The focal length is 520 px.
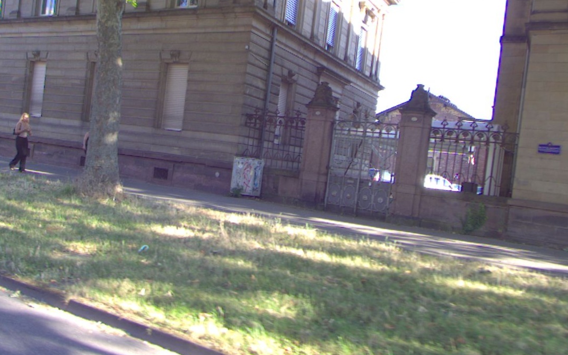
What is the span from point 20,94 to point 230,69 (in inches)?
391

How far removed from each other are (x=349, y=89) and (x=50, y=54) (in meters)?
12.3

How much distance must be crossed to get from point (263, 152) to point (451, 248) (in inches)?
284

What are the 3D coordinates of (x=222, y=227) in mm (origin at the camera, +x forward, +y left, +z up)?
(8538, 1023, -779)

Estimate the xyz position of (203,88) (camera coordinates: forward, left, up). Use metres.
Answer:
(16.10, 2.53, 2.66)

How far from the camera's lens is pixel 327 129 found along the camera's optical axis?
14.4 metres

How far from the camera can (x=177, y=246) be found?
7.16 m

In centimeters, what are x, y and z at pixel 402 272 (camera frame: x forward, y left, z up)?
(714, -155, -121)

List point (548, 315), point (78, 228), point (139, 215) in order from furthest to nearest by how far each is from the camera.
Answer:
point (139, 215), point (78, 228), point (548, 315)

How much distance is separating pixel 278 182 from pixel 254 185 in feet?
2.27

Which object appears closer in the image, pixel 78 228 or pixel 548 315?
pixel 548 315

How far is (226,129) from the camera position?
1568 centimetres

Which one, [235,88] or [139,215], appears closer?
[139,215]

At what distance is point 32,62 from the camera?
20.0 m

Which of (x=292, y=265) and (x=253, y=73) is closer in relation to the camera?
(x=292, y=265)

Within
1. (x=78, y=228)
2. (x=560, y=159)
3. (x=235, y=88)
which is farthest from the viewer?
(x=235, y=88)

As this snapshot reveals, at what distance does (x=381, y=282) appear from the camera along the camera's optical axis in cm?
646

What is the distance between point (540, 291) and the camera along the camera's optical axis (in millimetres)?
7029

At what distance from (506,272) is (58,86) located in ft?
55.2

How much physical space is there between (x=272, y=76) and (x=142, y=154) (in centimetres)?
493

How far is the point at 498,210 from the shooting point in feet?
41.0

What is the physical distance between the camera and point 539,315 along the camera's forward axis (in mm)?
5883

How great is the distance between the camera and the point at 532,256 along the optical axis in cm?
1037
